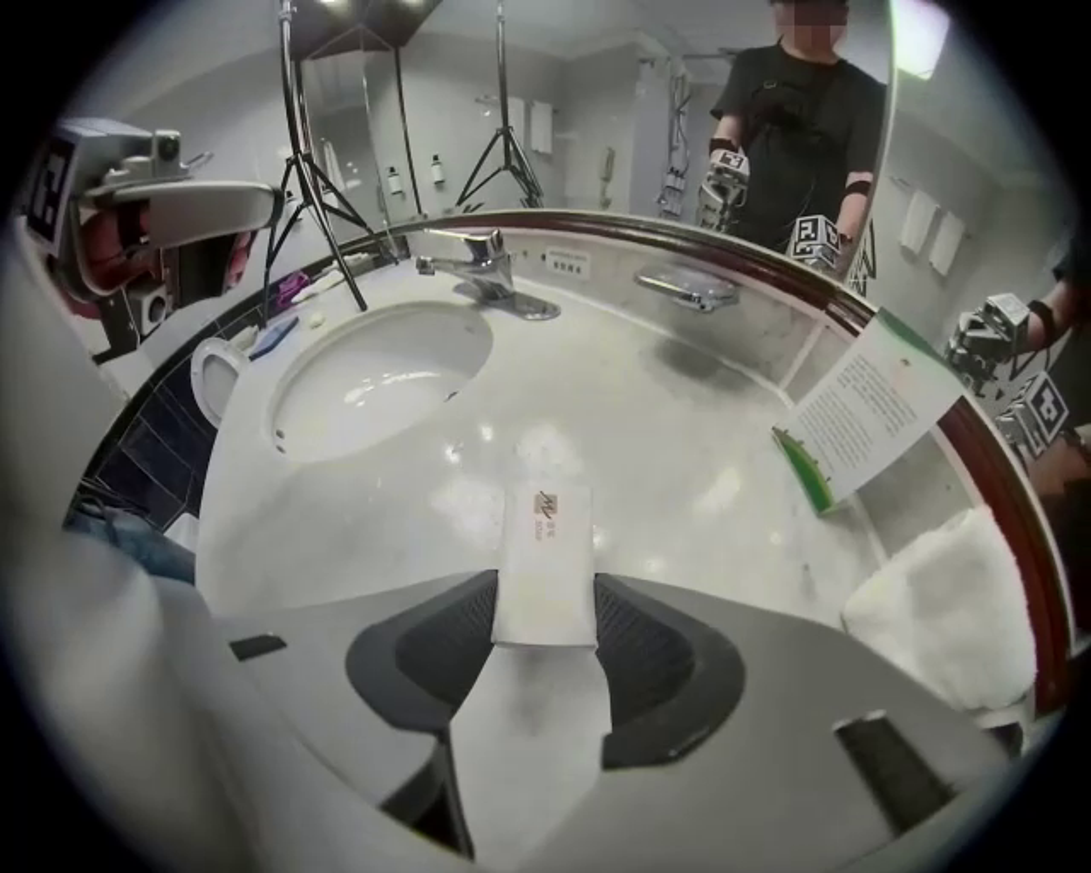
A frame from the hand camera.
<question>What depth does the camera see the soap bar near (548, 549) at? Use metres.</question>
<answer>0.10 metres</answer>
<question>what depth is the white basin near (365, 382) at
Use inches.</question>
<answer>17 inches</answer>
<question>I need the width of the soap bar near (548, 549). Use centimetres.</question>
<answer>4 centimetres</answer>
